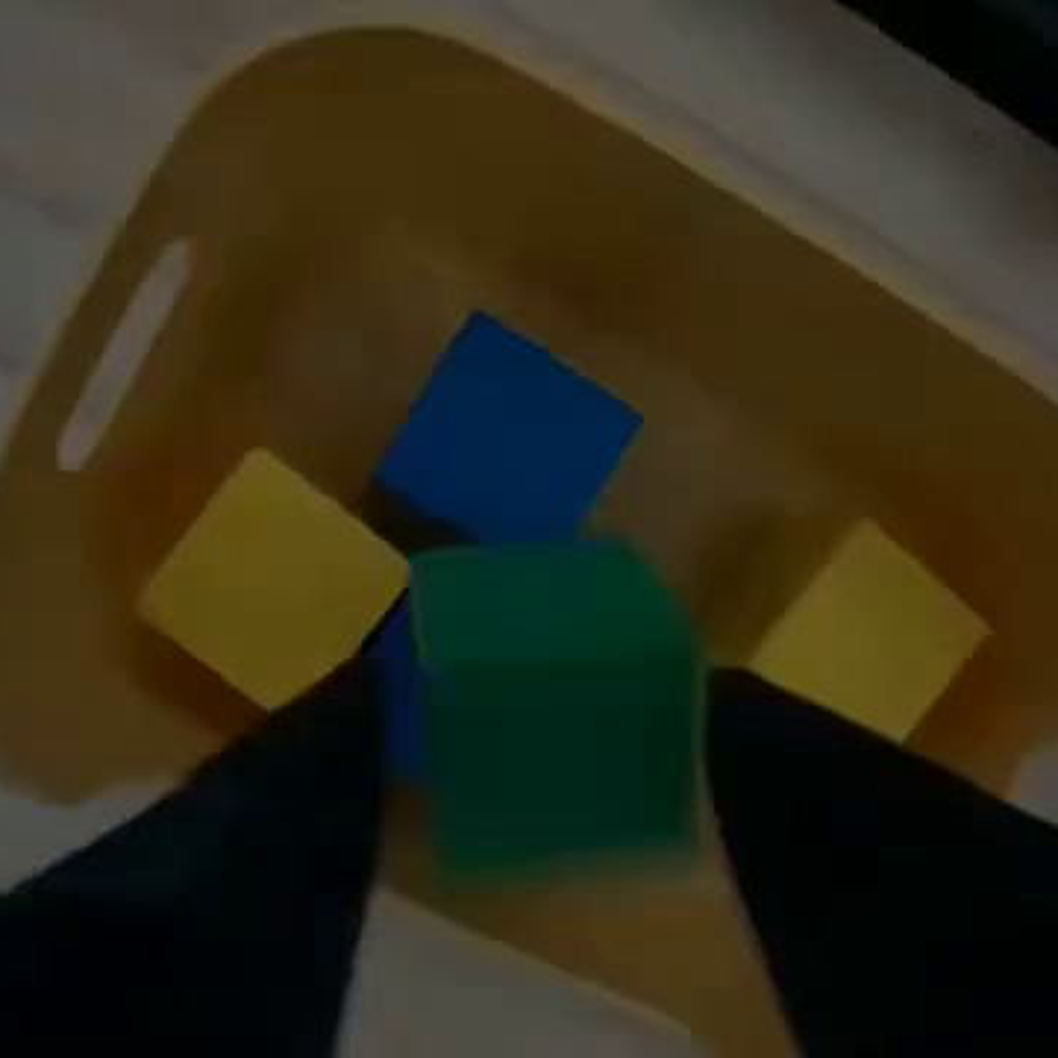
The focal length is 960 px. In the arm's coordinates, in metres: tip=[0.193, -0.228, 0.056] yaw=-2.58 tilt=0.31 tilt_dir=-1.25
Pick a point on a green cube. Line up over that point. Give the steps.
Green cube: pixel (551, 700)
Where the gripper would land: (556, 696)
Gap right in the image ≈ -0.001 m
Gap up in the image ≈ 0.001 m
Image right, in the arm's axes = (cos(yaw), sin(yaw)) = (cos(-2.58), sin(-2.58)) = (-0.846, -0.533)
Image up, in the arm's axes = (-sin(yaw), cos(yaw)) = (0.533, -0.846)
Move = gap right × image right + gap up × image up = -0.001 × (-0.846, -0.533) + 0.001 × (0.533, -0.846) = (0.001, 0.000) m
Target = tip + move = (0.193, -0.228) + (0.001, 0.000) = (0.194, -0.228) m
Length of the move = √(0.001² + 0.000²) = 0.001 m
Already lined up (within 0.02 m)? 0.001 < 0.02, so yes
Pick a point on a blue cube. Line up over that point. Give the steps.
Blue cube: pixel (509, 436)
Where the gripper would land: (556, 696)
Gap right in the image ≈ -0.001 m
Gap up in the image ≈ 0.031 m
Image right, in the arm's axes = (cos(yaw), sin(yaw)) = (cos(-2.58), sin(-2.58)) = (-0.846, -0.533)
Image up, in the arm's axes = (-sin(yaw), cos(yaw)) = (0.533, -0.846)
Move = gap right × image right + gap up × image up = -0.001 × (-0.846, -0.533) + 0.031 × (0.533, -0.846) = (0.017, -0.026) m
Target = tip + move = (0.193, -0.228) + (0.017, -0.026) = (0.210, -0.254) m
Length of the move = √(0.017² + (-0.026)²) = 0.031 m
Already lined up (within 0.02 m)? 0.031 ≥ 0.02, so no
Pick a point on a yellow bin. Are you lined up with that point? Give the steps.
Yellow bin: pixel (1044, 530)
Where the gripper would land: (556, 696)
Gap right in the image ≈ 0.079 m
Gap up in the image ≈ 0.018 m
Image right, in the arm's axes = (cos(yaw), sin(yaw)) = (cos(-2.58), sin(-2.58)) = (-0.846, -0.533)
Image up, in the arm's axes = (-sin(yaw), cos(yaw)) = (0.533, -0.846)
Move = gap right × image right + gap up × image up = 0.079 × (-0.846, -0.533) + 0.018 × (0.533, -0.846) = (-0.057, -0.057) m
Target = tip + move = (0.193, -0.228) + (-0.057, -0.057) = (0.136, -0.285) m
Length of the move = √((-0.057)² + (-0.057)²) = 0.081 m
Lined up (within 0.02 m)? 0.081 ≥ 0.02, so no
